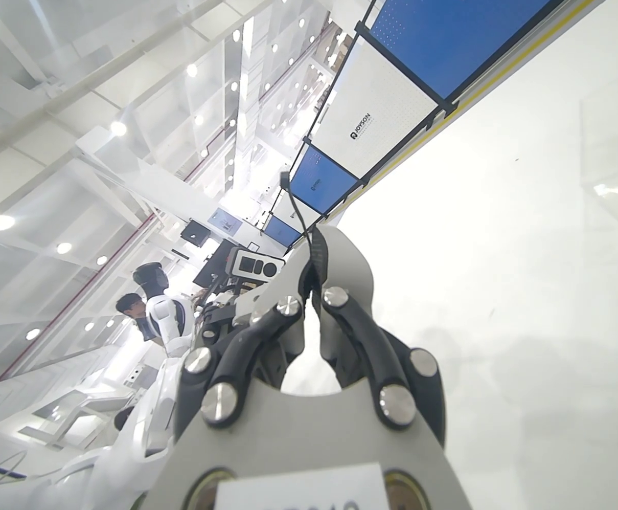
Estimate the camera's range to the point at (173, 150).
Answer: That's 680.4 centimeters.
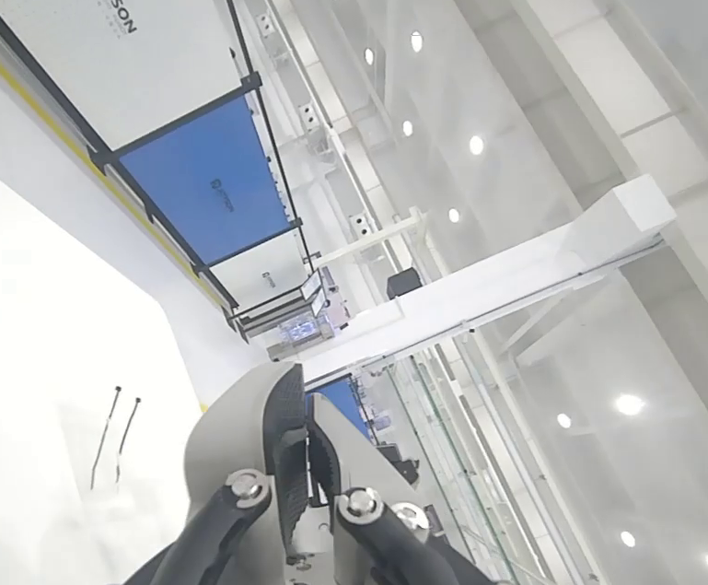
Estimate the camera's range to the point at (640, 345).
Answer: That's 330.3 centimeters.
